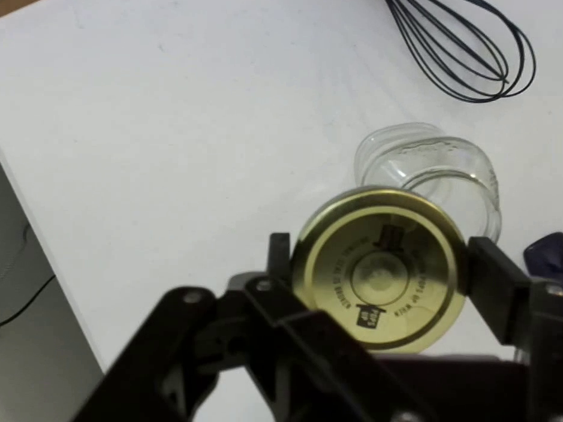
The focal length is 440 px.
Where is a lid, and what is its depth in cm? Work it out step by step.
Location: (378, 256)
Edge pixels: (314, 215), (457, 316)
Size in pixels = sqrt((457 - 314)^2 + (316 - 215)^2) = 175 px
True size ≈ 6.5 cm
Distance from the camera = focal length * true size / size in pixels = 440 * 6.5 / 175 = 16.3 cm
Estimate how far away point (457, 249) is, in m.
0.159
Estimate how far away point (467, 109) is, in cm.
37.9
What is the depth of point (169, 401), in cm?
8.3
